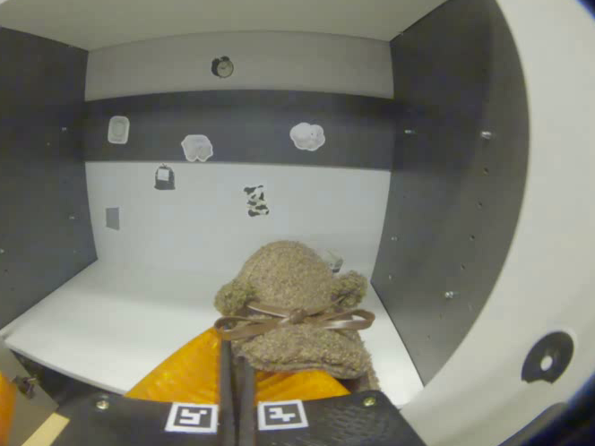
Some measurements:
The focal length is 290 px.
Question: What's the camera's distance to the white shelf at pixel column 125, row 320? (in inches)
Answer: Approx. 11.8 inches

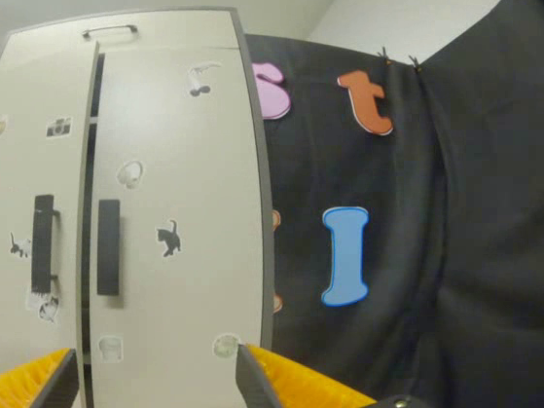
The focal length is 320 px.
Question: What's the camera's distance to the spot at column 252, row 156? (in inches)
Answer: Approx. 19.1 inches

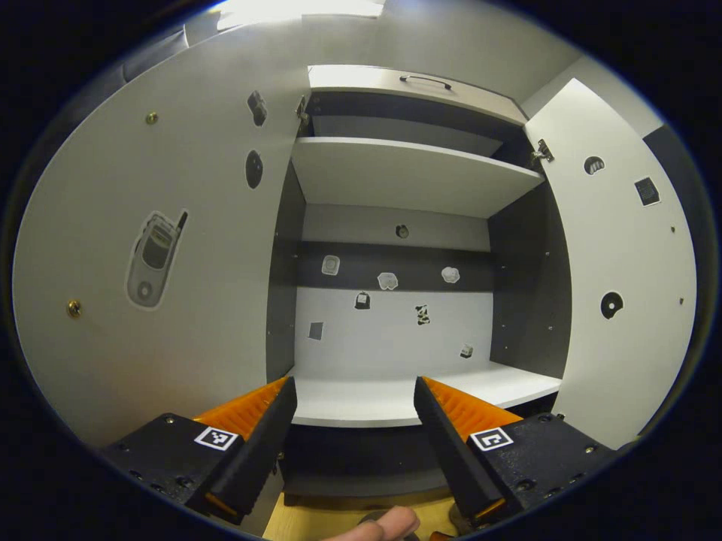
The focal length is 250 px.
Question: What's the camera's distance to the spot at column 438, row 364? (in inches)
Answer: Approx. 20.6 inches

